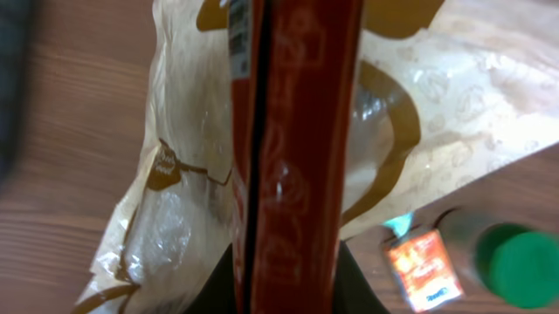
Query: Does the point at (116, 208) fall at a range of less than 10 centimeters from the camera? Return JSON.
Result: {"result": false}
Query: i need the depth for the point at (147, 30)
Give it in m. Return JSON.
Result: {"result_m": 0.280}
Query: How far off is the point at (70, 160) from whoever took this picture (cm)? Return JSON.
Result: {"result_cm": 28.6}
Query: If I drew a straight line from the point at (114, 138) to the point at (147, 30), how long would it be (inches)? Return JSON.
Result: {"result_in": 4.4}
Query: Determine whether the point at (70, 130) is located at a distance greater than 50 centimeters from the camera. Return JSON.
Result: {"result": false}
